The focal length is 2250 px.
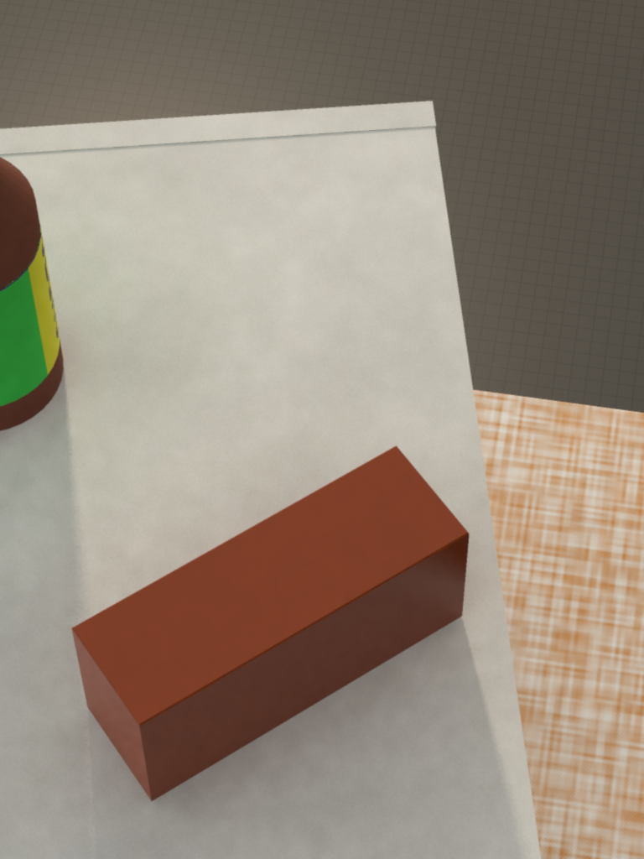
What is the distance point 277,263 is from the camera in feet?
2.81

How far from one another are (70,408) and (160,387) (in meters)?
0.03

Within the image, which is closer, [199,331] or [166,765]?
[166,765]

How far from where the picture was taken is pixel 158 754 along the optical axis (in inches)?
27.90

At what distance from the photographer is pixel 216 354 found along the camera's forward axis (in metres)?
0.83

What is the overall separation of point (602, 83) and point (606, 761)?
1238 mm

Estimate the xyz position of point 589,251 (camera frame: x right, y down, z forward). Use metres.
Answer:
(0.252, -0.168, 2.125)

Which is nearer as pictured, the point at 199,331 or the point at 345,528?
the point at 345,528

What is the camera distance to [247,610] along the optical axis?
0.71 metres

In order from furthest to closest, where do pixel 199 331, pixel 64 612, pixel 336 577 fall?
pixel 199 331 > pixel 64 612 > pixel 336 577

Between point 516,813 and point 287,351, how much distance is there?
0.659 feet

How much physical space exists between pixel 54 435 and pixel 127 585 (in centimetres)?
6.9

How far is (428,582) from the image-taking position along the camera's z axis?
0.73 m

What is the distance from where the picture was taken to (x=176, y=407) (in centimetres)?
82.0

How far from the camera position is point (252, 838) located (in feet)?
2.38

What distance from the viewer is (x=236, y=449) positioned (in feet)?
2.65

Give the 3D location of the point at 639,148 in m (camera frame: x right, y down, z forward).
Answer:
(0.309, -0.274, 2.197)

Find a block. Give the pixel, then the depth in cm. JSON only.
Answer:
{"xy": [272, 621], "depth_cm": 70.7}
